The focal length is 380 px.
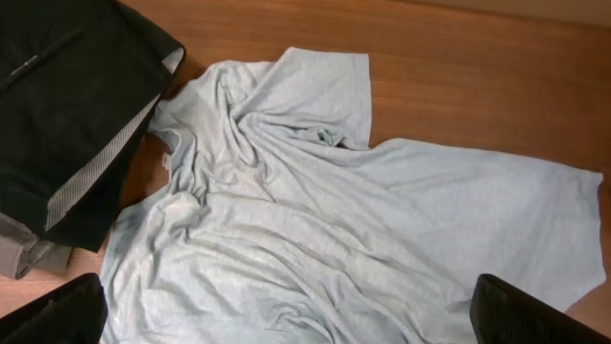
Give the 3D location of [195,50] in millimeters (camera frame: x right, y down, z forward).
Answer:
(-144, -158, 485)

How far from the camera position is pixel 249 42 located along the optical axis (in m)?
0.50

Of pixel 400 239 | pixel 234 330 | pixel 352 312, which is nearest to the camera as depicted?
pixel 234 330

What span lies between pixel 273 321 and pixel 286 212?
12.3 cm

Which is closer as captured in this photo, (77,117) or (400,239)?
(77,117)

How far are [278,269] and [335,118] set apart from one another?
0.20 meters

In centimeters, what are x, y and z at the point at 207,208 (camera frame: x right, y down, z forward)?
(-11.5, 4.3, 44.1)

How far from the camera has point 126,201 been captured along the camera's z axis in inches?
16.81

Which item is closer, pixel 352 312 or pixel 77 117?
pixel 77 117

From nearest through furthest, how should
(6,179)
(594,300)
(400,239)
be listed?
(6,179) < (400,239) < (594,300)

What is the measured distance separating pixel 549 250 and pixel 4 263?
2.060 ft

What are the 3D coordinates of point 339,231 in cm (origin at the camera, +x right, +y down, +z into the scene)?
(4.1, 7.1, 46.6)

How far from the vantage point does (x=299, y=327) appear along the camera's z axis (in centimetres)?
43.4

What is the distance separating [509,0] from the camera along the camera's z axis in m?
0.58

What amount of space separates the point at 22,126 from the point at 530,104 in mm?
641

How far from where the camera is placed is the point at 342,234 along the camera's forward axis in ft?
1.53

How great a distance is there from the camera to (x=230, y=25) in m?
0.50

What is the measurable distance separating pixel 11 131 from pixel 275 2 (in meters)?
0.36

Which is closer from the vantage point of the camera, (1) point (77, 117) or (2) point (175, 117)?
(1) point (77, 117)

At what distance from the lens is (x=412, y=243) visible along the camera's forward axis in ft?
1.59

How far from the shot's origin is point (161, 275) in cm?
41.6

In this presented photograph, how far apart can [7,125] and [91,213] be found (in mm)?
103

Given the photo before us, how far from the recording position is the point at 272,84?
1.625ft
